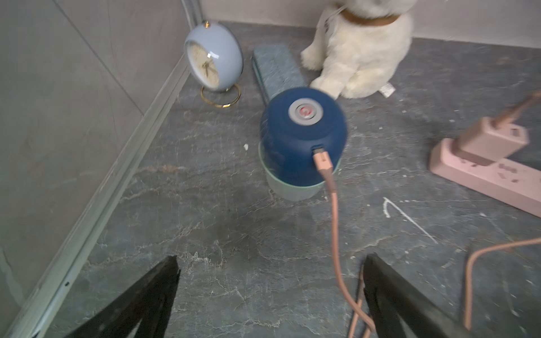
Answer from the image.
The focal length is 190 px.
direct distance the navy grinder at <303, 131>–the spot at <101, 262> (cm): 26.5
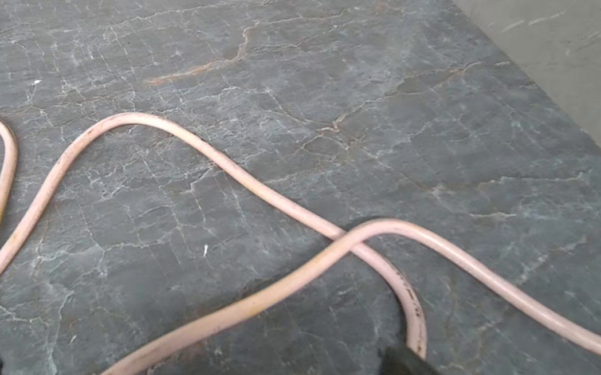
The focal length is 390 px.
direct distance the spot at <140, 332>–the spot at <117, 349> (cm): 1.1
